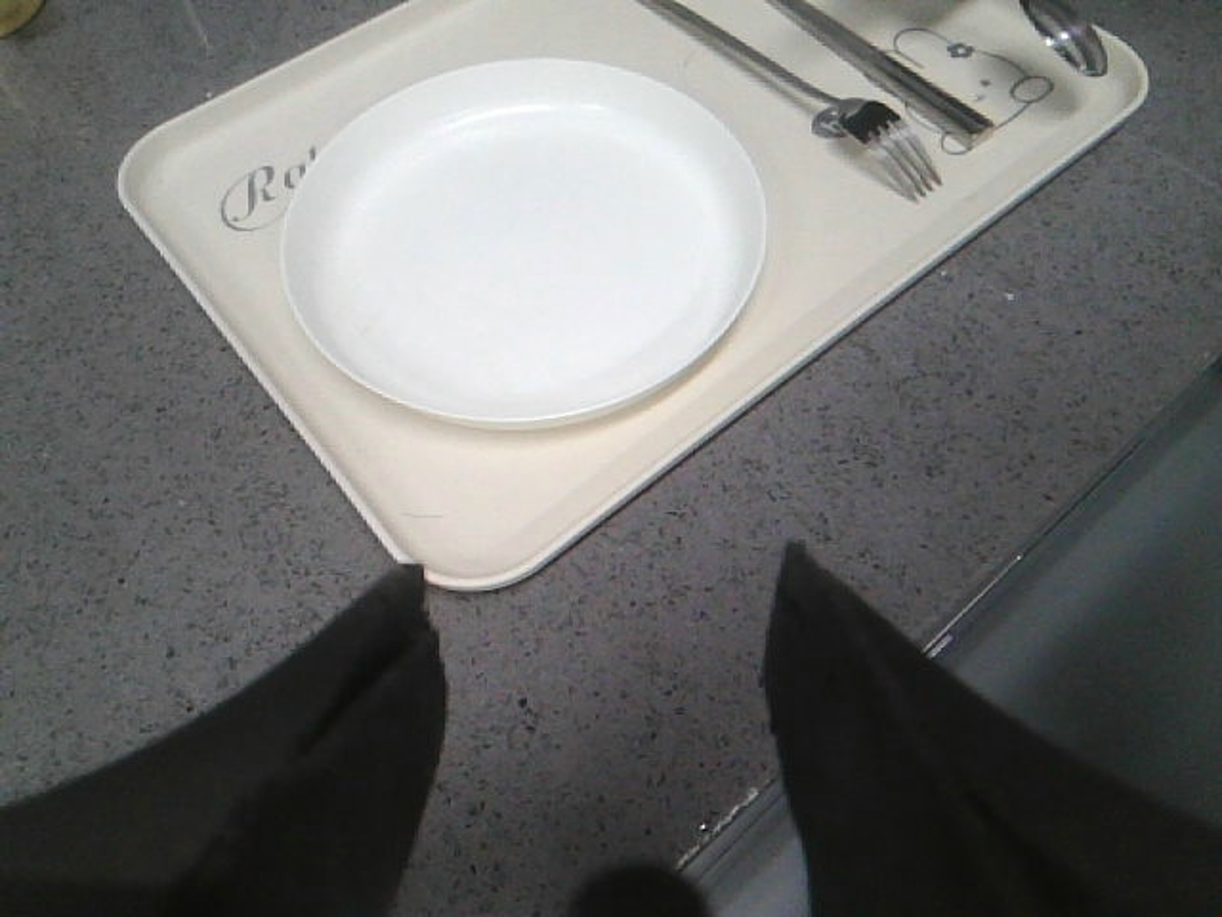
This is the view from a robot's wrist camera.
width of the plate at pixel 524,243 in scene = 182mm
